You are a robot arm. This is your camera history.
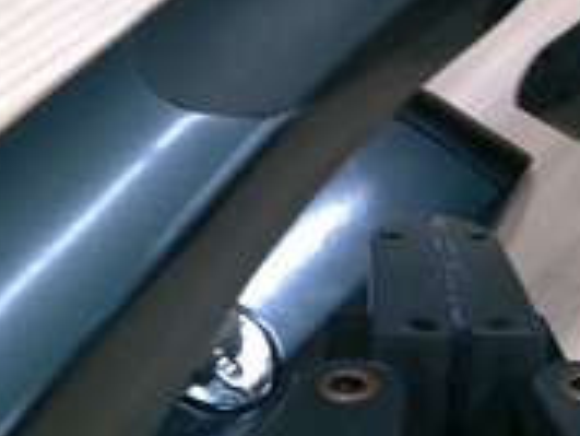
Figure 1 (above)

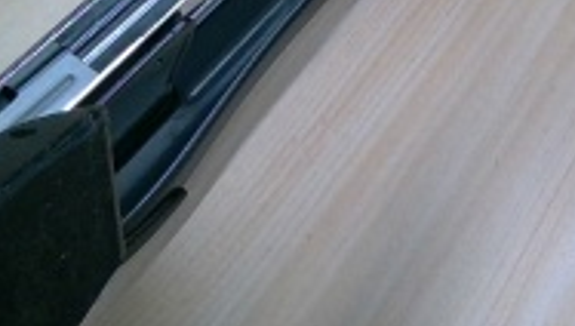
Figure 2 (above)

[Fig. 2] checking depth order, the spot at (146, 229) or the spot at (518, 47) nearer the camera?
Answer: The spot at (146, 229)
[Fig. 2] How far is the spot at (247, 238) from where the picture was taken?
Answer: 18.8 centimetres
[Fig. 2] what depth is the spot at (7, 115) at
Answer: 15.2 centimetres
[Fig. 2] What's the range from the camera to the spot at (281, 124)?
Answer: 20.0 centimetres
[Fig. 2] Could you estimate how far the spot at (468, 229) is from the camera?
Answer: 19.2 centimetres
